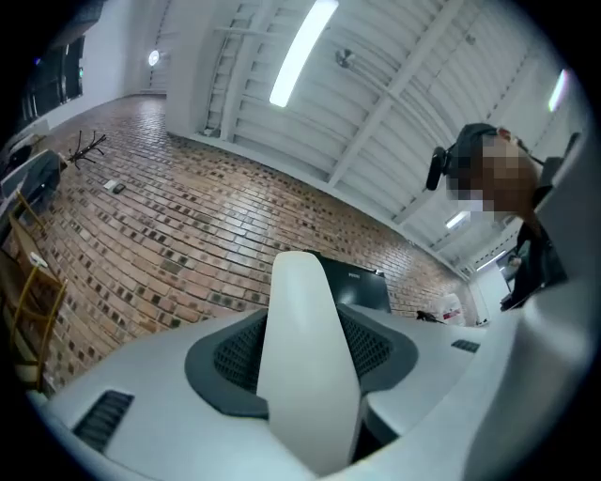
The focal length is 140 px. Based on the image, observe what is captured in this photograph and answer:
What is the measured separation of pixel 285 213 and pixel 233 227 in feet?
1.446

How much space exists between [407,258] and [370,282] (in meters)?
1.679

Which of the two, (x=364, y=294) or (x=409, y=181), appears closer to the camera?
(x=364, y=294)

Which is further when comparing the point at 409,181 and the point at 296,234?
the point at 409,181

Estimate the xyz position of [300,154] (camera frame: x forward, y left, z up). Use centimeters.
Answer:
(175.4, 2.3, 114.1)

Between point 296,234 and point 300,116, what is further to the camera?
point 300,116

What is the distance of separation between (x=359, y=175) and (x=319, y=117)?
0.941m

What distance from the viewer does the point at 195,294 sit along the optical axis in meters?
0.566

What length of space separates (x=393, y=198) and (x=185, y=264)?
8.894ft

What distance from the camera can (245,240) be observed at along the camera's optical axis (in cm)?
86.2

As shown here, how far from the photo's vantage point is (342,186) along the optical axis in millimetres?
2035

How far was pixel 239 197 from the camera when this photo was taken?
103.9 centimetres

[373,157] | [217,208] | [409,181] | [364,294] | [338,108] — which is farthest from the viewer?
[409,181]

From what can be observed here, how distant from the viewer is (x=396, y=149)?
1.495 m

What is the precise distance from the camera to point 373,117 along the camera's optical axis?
1181 mm

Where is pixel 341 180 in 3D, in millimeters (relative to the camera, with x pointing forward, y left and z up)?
(1965, -585, 854)

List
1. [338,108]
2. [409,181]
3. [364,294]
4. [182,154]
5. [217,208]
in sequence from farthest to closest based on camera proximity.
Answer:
1. [409,181]
2. [338,108]
3. [182,154]
4. [217,208]
5. [364,294]

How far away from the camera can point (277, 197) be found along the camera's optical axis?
4.035 ft

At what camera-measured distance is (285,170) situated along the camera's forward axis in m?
1.572

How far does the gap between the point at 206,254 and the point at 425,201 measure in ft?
9.292

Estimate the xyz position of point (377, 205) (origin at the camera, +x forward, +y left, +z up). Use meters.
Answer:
(2.209, -1.279, 0.567)

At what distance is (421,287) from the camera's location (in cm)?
150.6

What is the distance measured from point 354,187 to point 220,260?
202.0cm
